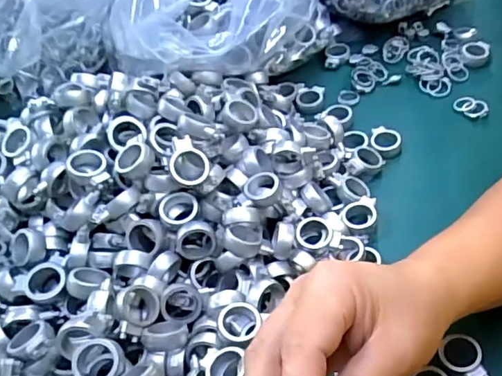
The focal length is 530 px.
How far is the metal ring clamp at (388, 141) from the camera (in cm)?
44.7
